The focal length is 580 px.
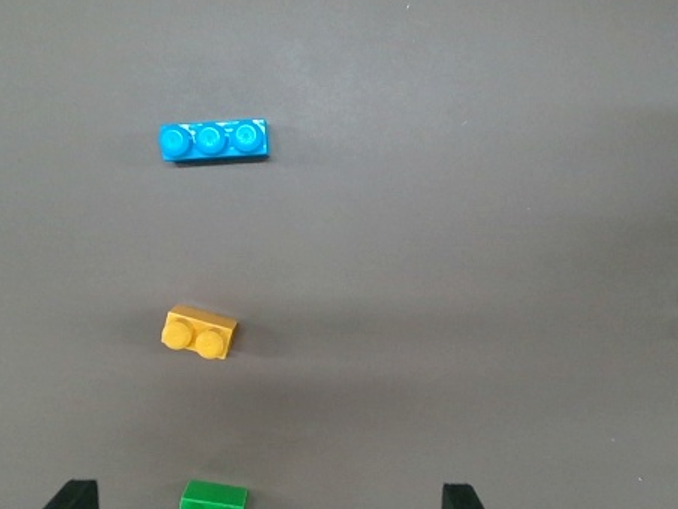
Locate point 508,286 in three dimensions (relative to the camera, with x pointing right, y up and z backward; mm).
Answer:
(167, -32, -584)

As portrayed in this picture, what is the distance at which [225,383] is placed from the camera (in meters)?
0.580

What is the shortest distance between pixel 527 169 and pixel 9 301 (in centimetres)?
52.5

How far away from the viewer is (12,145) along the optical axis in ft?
1.770

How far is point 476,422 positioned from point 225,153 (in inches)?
14.50

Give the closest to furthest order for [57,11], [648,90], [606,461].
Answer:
1. [57,11]
2. [648,90]
3. [606,461]

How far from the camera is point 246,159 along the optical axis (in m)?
0.555

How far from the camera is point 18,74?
0.532 meters

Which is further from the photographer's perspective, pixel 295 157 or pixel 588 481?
pixel 588 481

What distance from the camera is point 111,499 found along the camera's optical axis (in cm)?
58.8

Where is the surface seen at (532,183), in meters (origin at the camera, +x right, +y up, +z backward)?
(0.186, 0.068, -0.573)

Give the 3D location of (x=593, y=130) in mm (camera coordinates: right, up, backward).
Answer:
(243, 118, -571)

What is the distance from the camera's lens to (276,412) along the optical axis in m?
0.586

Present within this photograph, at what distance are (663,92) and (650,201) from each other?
0.339ft

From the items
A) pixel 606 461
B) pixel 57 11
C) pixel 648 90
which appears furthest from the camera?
pixel 606 461

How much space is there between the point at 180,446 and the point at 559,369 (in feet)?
1.302

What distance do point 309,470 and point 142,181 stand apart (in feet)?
1.107

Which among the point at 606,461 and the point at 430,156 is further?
the point at 606,461

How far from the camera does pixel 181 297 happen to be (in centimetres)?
56.7

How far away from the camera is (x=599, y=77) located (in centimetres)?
56.5

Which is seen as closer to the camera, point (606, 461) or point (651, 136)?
point (651, 136)

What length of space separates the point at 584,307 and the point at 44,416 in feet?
1.839

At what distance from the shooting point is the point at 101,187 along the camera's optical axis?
54.9 cm
